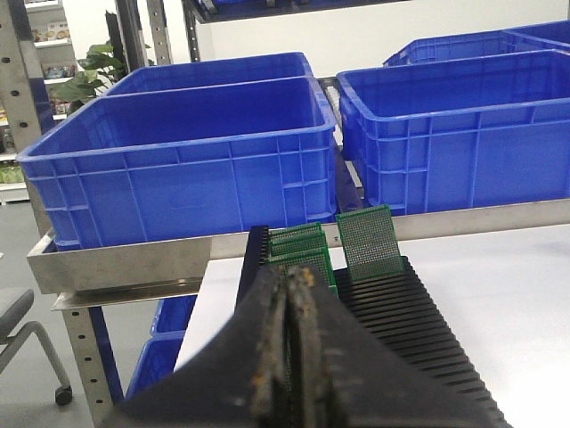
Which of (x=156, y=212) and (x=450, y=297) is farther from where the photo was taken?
(x=156, y=212)

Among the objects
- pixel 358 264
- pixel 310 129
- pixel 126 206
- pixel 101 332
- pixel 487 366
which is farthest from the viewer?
pixel 101 332

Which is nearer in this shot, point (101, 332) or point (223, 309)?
point (223, 309)

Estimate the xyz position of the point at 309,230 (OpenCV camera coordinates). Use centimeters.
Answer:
(2.6, 4.0, 47.5)

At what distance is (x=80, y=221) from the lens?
606 mm

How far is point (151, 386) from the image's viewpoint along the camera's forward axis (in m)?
0.061

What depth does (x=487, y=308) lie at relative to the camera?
0.455 meters

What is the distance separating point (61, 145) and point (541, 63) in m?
0.857

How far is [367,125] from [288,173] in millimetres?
125

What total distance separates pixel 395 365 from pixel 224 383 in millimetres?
27

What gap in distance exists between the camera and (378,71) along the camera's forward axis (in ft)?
2.728

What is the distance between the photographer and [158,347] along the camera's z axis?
992mm

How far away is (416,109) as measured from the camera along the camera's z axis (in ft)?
2.825

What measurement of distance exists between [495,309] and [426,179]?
207 millimetres

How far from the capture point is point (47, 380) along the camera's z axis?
5.068ft

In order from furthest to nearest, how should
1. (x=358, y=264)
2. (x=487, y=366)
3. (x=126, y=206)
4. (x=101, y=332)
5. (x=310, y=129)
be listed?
1. (x=101, y=332)
2. (x=126, y=206)
3. (x=310, y=129)
4. (x=358, y=264)
5. (x=487, y=366)

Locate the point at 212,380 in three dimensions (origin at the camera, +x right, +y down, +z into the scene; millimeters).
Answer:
(-10, 27, 63)

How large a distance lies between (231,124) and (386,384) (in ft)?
2.706

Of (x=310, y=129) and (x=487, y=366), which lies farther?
(x=310, y=129)

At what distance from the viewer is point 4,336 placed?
1239mm

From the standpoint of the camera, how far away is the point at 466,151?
1.927 feet

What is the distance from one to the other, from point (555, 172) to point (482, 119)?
0.142 metres

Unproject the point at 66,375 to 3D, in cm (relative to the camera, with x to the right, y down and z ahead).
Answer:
(-69.8, 57.7, 140.1)
